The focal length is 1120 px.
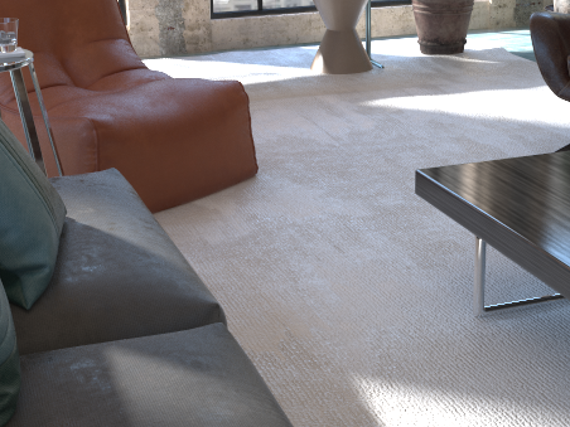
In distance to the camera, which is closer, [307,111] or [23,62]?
[23,62]

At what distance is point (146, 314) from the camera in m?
2.06

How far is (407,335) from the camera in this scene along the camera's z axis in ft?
8.91

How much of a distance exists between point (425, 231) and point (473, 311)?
66cm

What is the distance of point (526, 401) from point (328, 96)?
294 cm

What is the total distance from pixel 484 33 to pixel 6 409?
18.1ft

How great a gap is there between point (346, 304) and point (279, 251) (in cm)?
46

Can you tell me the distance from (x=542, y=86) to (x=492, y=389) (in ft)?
10.1

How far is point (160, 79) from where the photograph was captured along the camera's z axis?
405 cm

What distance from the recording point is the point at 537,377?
249 cm

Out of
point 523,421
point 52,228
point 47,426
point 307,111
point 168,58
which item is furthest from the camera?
point 168,58

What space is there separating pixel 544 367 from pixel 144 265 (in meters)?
0.96

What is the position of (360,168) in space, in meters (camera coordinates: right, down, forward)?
(0.28, -0.17, 4.12)

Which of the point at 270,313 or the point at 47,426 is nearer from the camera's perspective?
the point at 47,426

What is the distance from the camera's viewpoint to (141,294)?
6.89 feet

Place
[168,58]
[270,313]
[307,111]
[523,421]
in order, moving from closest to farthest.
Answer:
[523,421] < [270,313] < [307,111] < [168,58]

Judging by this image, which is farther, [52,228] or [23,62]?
[23,62]

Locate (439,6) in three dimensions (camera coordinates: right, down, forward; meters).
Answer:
(0.82, -1.10, 5.96)

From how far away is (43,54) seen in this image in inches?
155

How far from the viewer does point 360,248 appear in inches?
130

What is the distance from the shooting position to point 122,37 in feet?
13.9

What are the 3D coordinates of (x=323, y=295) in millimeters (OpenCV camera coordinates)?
(103, 219, 2976)

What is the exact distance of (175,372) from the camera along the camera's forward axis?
5.79 ft
